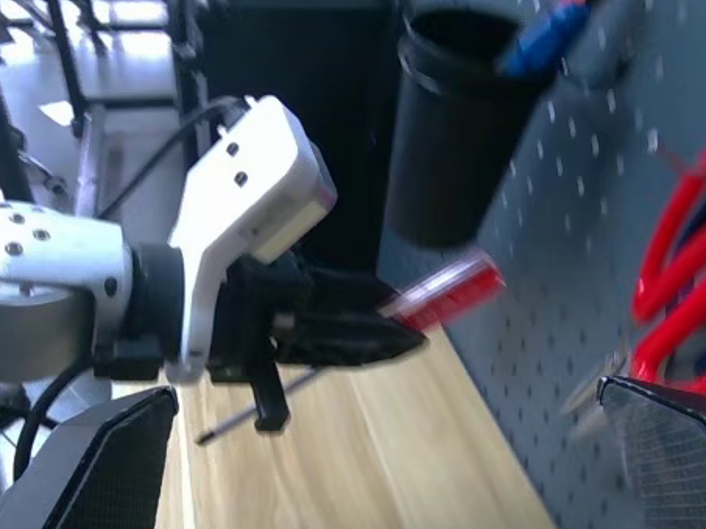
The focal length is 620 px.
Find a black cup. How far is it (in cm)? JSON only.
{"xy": [463, 116], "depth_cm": 29.7}
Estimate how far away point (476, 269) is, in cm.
28.0
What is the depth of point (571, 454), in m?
0.385
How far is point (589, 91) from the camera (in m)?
0.325
